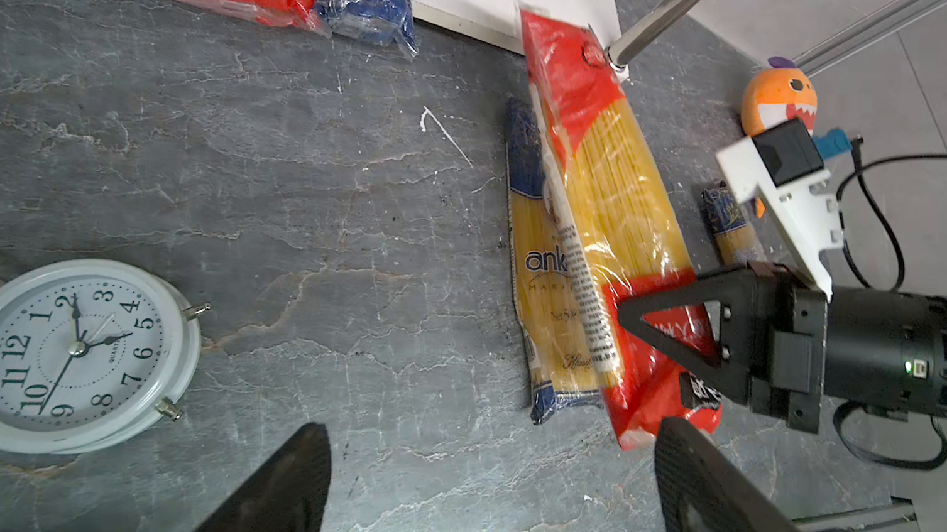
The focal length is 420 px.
**Relative to the white clock, is steering to the left a move away from or toward it? Format: JSON**
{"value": "toward"}

**Reading the photo row by row from the top, which of the pasta pack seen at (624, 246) or the white clock would you reach first? Format: JSON**
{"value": "the pasta pack"}

**Suppose the pasta pack is centered in the frame; which way should the camera turn to center the white clock instead, left or right? Format: JSON**
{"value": "left"}

**A crop window starts centred on the image; to move it farther from the pasta pack, should it slide left or right? Format: JSON**
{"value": "left"}

